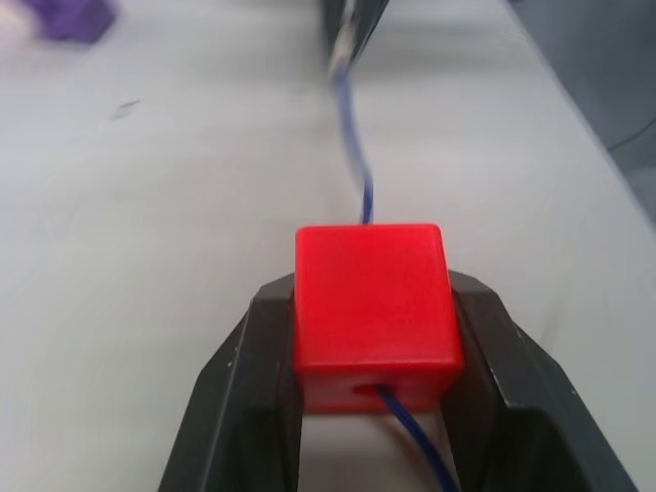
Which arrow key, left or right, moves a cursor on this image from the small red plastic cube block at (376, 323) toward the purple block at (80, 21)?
Left
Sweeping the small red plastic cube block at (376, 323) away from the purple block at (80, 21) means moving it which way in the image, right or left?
Right
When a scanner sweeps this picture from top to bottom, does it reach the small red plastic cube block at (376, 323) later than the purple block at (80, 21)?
Yes
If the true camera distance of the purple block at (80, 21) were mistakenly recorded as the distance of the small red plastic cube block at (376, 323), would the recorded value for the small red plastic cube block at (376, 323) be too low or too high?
Too high
